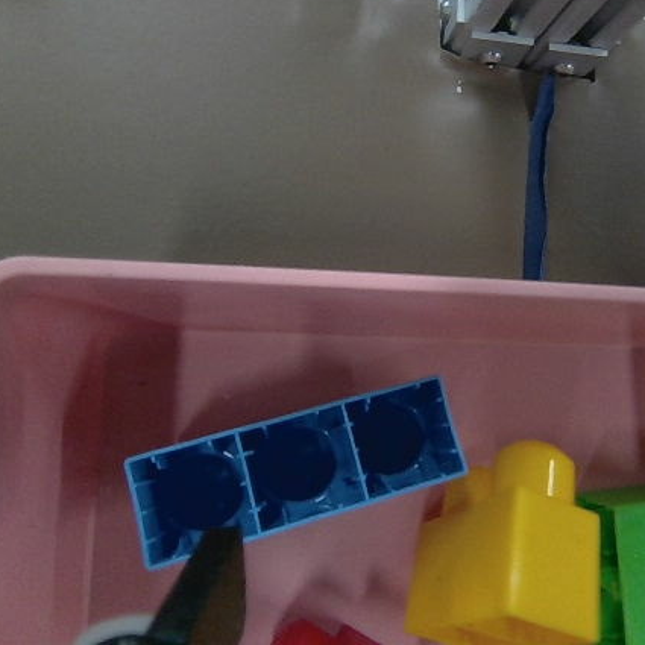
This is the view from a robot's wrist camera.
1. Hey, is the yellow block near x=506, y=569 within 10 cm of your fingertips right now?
yes
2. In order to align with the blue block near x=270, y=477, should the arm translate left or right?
left
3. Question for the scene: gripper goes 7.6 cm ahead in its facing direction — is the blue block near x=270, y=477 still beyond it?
no
